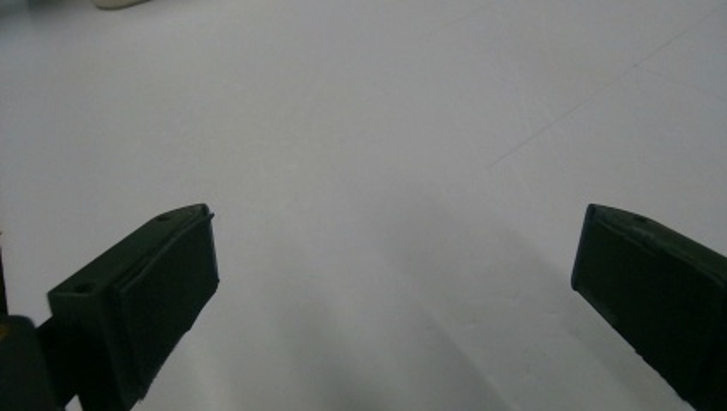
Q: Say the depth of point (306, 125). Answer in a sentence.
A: In camera coordinates, point (306, 125) has a depth of 215 mm.
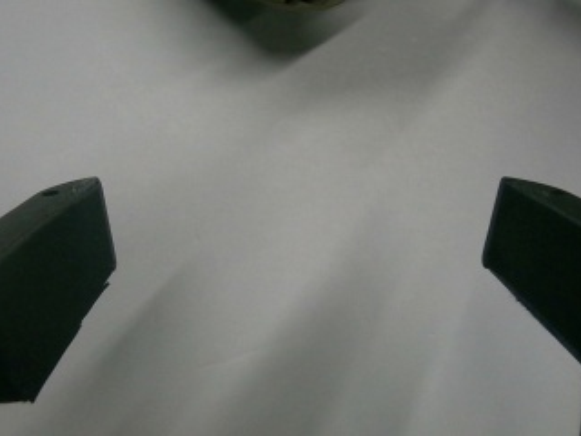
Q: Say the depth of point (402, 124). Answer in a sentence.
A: In camera coordinates, point (402, 124) has a depth of 189 mm.
